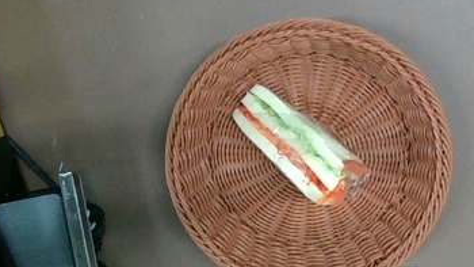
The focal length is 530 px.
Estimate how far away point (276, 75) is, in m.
0.563
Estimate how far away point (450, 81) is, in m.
0.581
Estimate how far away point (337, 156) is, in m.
0.479
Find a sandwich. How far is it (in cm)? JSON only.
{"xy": [298, 145], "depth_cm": 49.3}
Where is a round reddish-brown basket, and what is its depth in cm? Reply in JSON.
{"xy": [217, 231], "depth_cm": 56.5}
